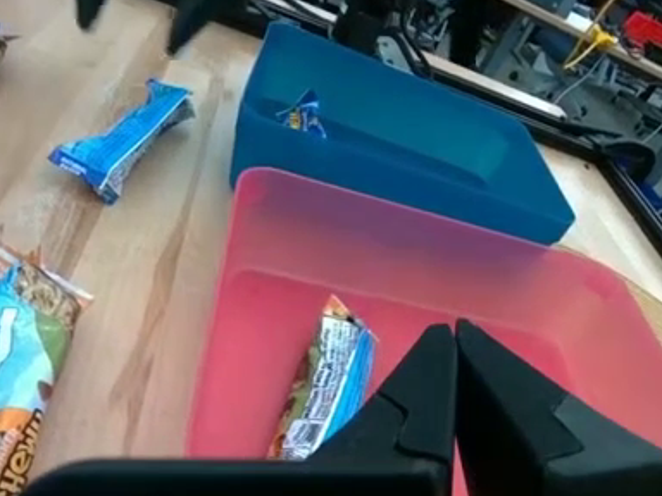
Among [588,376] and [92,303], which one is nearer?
[92,303]

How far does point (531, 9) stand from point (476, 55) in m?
0.35

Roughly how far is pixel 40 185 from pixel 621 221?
20.84 inches

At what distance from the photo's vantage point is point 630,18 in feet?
7.35

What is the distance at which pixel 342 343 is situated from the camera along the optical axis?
275 mm

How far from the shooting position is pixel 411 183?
33.6cm

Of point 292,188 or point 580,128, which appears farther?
point 580,128

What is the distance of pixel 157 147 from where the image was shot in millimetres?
372

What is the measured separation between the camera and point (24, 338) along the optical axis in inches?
8.60

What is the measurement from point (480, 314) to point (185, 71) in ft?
0.99

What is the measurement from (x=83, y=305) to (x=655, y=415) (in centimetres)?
28.7

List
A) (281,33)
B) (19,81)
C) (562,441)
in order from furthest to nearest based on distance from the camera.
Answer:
(281,33) > (19,81) > (562,441)

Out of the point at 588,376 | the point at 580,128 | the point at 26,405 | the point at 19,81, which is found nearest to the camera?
the point at 26,405

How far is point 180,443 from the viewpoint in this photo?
0.757 ft

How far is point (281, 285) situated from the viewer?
0.32m

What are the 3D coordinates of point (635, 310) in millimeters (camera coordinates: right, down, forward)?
(178, 37, 306)

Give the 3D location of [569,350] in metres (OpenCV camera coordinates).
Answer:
(0.154, 0.066, 0.343)

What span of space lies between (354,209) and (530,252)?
0.11m

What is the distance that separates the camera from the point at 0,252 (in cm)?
24.8

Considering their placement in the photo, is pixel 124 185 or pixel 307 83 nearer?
pixel 124 185

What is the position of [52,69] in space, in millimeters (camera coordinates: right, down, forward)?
(-185, -120, 396)

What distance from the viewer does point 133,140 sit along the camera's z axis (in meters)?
0.33

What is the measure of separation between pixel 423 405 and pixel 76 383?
0.670 feet
